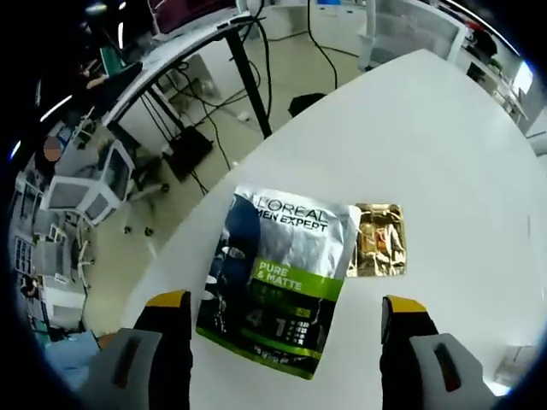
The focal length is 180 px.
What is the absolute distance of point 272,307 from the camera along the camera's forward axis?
0.132 m

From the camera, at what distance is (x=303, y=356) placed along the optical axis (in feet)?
0.371

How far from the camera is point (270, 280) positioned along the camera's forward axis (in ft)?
0.456

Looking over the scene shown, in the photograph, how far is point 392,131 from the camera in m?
0.174

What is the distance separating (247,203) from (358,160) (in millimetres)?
118

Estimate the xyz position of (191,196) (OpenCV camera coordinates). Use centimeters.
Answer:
(-62.0, -11.5, 107.4)

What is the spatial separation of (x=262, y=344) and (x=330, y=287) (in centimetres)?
7.5

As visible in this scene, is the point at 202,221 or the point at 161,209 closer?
the point at 202,221

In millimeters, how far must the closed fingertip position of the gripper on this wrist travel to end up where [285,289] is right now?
14

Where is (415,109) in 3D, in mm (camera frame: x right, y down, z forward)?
(195, -157, 183)

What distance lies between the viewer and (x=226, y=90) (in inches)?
49.60

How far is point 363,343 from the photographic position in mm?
111

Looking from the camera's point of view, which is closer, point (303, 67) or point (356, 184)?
point (356, 184)

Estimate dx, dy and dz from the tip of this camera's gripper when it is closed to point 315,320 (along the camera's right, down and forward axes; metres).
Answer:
(0.013, 0.028, -0.005)

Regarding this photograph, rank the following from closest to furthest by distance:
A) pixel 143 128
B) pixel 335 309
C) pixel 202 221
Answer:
pixel 335 309 < pixel 202 221 < pixel 143 128

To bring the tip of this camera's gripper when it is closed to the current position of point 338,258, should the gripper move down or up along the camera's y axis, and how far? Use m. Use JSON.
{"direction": "up", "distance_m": 0.020}

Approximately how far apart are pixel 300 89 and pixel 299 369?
5.659ft

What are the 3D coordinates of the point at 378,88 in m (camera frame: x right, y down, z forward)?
(0.146, -0.199, 0.205)

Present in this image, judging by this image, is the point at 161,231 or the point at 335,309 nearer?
the point at 335,309

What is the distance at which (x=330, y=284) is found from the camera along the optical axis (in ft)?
0.429

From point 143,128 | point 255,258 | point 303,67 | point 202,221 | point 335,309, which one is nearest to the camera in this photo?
point 335,309

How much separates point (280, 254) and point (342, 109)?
7.47 inches

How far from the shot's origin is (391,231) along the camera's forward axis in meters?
0.138

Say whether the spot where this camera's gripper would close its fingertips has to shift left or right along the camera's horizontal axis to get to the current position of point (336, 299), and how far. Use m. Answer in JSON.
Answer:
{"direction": "right", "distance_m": 0.029}

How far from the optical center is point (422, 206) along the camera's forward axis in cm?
14.1

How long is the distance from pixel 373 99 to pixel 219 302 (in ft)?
1.017

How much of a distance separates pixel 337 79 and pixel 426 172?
174.9cm
